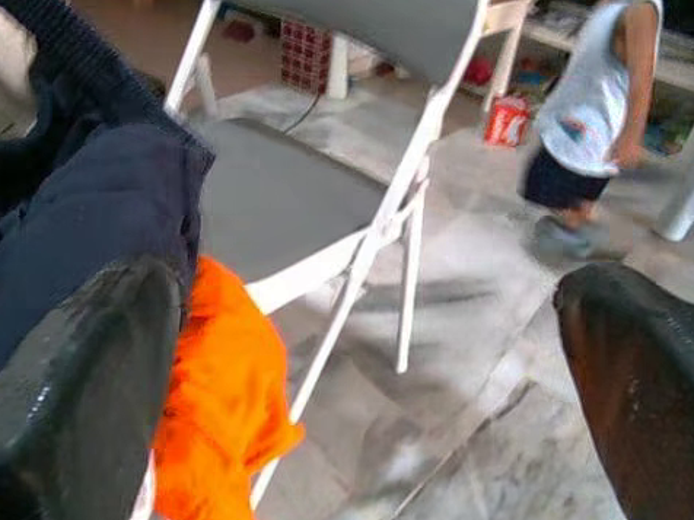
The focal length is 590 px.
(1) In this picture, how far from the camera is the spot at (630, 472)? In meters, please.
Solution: Somewhere near 0.080 m.
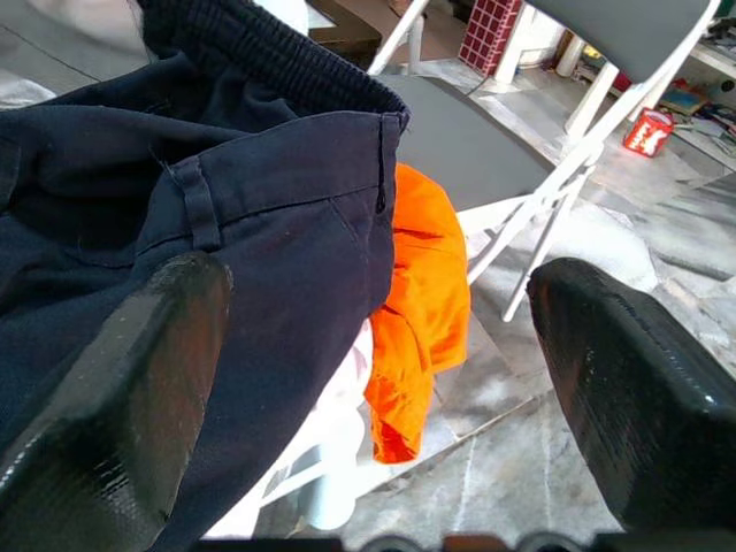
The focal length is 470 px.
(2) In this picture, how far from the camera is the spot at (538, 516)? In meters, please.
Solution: Somewhere near 0.789 m.
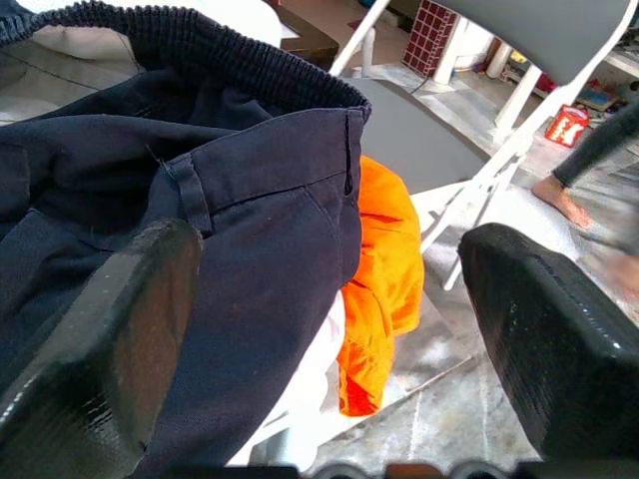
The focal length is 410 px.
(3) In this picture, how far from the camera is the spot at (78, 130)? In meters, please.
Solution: Somewhere near 0.179 m.
